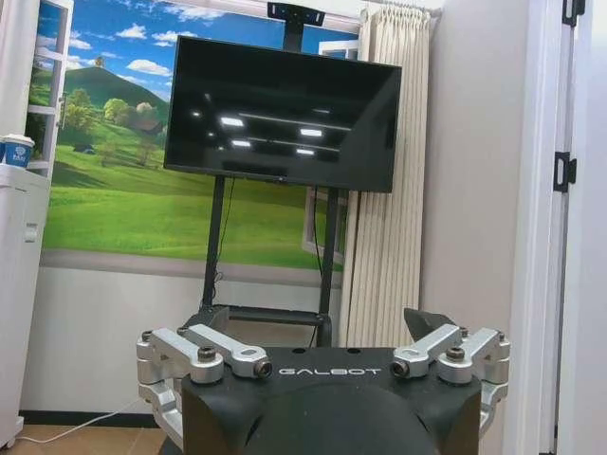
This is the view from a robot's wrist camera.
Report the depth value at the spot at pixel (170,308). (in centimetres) The depth is 171.6 centimetres.
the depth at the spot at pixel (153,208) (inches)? About 67.8 inches from the camera.
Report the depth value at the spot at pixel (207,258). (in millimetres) It's 1633 millimetres away.
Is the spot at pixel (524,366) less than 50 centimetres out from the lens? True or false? False
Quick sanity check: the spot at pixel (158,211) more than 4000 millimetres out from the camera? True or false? False
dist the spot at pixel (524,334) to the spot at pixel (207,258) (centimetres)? Around 121.7 centimetres, point to point.
